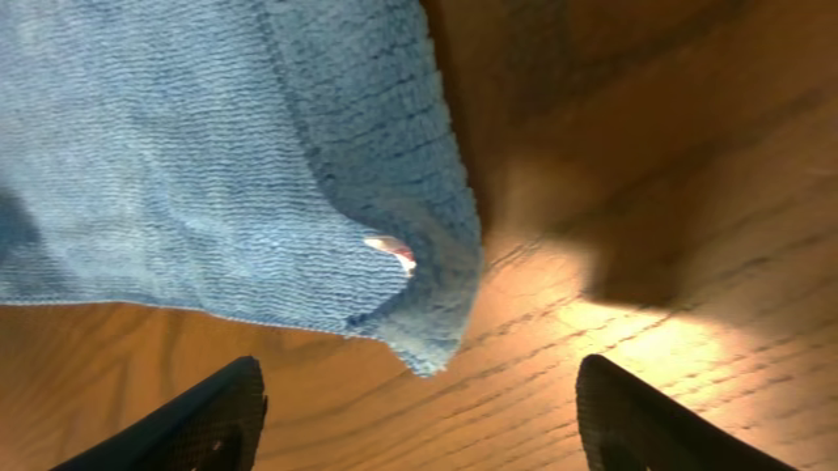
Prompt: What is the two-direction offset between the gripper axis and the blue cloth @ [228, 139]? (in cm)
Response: 6.0 cm left / 4.2 cm up

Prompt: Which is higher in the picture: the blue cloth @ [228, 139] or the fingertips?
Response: the blue cloth @ [228, 139]

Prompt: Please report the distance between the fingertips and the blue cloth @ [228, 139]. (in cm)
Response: 9.8 cm

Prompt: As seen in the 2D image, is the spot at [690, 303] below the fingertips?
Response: no

